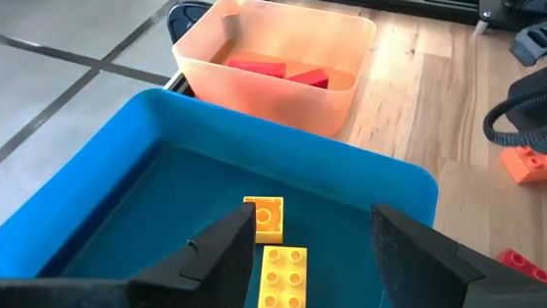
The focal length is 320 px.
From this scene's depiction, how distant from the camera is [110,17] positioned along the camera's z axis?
213.9cm

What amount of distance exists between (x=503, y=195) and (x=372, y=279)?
14.6 cm

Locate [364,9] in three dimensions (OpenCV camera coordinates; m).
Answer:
(0.137, -0.217, 0.476)

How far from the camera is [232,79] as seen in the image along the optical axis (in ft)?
0.996

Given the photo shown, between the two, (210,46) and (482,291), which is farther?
(210,46)

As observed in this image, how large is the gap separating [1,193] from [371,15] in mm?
1545

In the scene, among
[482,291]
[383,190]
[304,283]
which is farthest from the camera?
[383,190]

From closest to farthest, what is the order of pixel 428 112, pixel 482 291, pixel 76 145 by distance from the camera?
1. pixel 482 291
2. pixel 428 112
3. pixel 76 145

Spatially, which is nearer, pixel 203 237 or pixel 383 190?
pixel 203 237

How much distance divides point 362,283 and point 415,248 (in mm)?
180

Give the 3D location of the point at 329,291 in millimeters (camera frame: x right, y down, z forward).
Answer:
(42, 103, 232)

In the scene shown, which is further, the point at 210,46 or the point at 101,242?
the point at 210,46

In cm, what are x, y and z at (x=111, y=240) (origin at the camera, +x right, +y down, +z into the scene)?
(-13.4, 7.2, 26.6)

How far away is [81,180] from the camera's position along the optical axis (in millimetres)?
252

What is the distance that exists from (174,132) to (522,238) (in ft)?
1.049

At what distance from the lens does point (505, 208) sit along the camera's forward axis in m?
0.262

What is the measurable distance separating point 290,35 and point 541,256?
1.079 ft

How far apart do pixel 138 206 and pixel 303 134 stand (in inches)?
6.32

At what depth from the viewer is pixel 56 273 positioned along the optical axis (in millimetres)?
248

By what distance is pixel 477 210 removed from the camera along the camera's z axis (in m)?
0.263

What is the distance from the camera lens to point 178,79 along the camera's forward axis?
36.7 cm

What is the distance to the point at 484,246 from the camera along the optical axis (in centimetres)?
24.3

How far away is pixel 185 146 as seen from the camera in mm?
322
